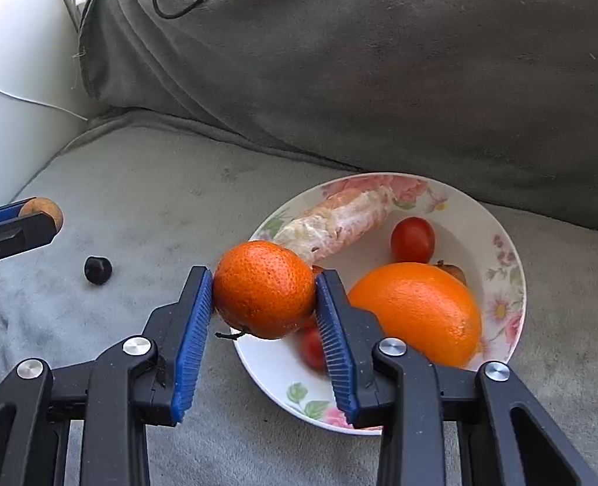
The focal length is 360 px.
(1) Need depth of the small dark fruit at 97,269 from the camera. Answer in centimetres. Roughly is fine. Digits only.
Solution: 27
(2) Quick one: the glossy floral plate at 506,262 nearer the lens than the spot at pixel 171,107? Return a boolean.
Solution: true
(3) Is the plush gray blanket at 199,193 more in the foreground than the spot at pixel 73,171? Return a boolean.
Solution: true
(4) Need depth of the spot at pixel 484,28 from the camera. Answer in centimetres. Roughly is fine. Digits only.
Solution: 17
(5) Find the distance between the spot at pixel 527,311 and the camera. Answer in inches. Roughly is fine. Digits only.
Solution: 8
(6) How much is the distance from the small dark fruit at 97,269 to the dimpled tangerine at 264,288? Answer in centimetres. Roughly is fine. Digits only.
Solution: 22
